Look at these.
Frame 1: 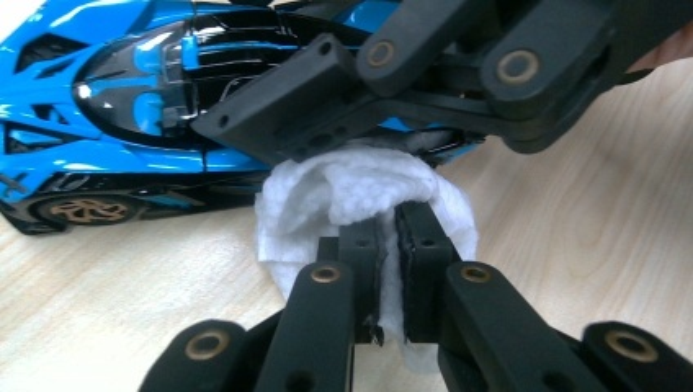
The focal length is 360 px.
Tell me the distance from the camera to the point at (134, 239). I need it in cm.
10.4
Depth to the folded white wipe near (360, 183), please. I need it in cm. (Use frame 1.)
7.9
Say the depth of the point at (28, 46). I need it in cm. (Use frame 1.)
10.1
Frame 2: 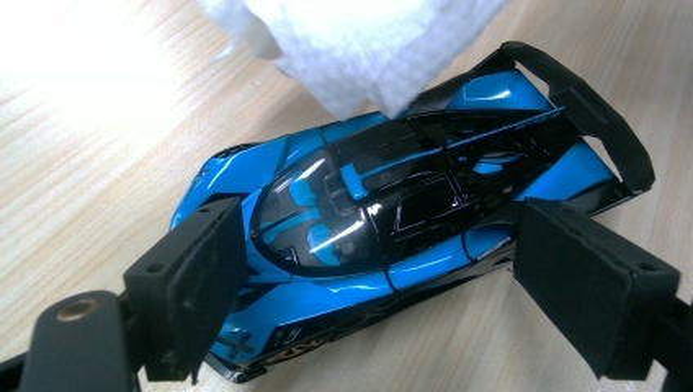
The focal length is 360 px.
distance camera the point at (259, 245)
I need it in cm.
9.3
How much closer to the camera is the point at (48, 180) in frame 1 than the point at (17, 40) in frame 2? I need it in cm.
10.0
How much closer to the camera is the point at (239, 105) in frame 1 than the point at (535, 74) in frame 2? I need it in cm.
3.5
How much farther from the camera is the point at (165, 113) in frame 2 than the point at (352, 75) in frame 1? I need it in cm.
9.1
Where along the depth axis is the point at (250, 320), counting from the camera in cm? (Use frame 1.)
10.1
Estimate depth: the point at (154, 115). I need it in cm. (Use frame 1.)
9.5
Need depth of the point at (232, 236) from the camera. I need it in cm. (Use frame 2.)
8.4
